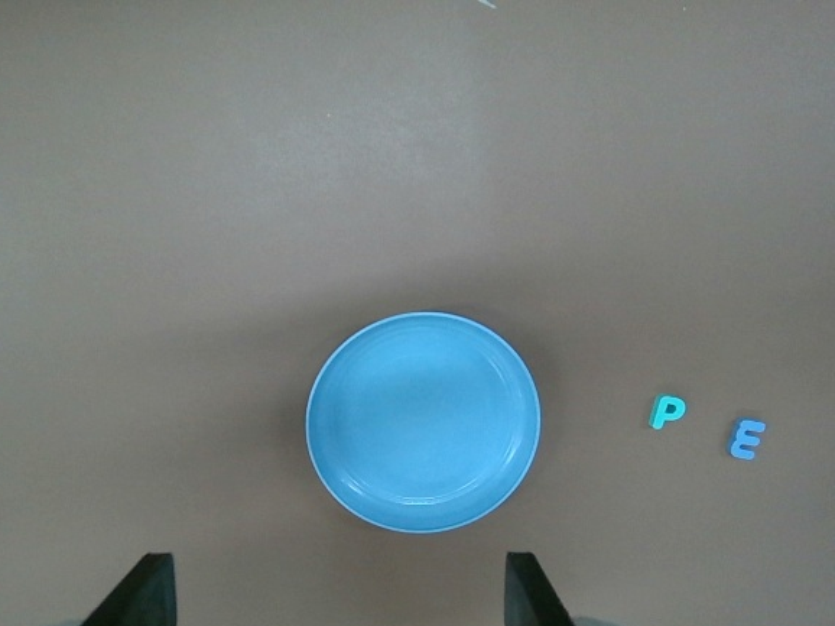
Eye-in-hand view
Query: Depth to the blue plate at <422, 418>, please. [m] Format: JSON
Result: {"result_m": 0.492}
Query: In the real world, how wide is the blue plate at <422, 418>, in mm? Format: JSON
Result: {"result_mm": 197}
